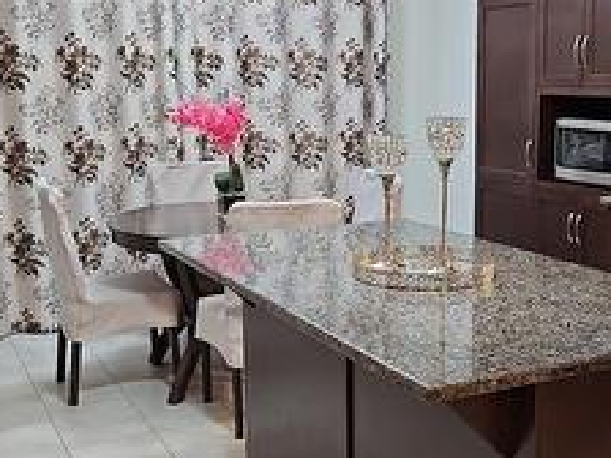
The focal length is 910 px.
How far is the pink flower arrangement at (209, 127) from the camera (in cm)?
381.1
